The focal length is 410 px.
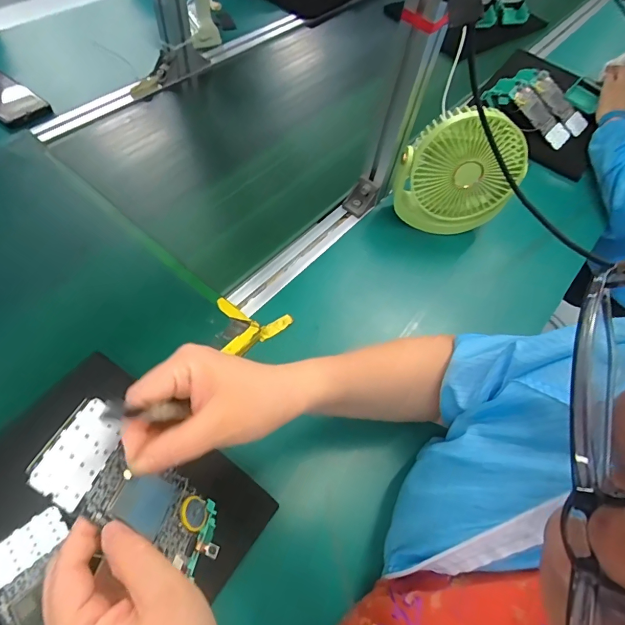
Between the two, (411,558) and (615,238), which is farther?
(615,238)

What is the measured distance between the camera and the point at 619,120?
0.740 meters

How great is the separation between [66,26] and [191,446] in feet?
4.181

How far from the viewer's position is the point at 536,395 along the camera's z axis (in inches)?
10.98

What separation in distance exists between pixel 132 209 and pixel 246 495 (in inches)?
22.48

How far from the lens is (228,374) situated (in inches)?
10.56

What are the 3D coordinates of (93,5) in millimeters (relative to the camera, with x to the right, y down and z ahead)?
(-549, -769, 1020)

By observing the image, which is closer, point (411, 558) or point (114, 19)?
point (411, 558)

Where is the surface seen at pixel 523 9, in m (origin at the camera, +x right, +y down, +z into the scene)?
(0.520, -0.745, 1.002)

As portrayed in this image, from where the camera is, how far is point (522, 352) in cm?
31.0

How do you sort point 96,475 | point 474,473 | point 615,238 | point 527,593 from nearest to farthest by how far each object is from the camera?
point 527,593 < point 96,475 < point 474,473 < point 615,238

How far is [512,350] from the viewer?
1.043ft

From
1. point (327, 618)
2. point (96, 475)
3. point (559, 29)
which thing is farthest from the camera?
point (559, 29)

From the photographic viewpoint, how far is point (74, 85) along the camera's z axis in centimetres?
115.8

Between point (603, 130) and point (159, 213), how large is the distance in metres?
0.832

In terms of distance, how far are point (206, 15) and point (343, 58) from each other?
390 millimetres

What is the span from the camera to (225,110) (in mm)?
845

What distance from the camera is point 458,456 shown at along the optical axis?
1.050ft

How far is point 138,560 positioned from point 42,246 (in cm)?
56.2

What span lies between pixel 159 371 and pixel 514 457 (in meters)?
0.248

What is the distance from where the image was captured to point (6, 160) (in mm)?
596

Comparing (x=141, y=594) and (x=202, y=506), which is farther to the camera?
(x=202, y=506)

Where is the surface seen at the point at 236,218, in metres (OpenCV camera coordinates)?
(-0.134, -0.166, 0.715)
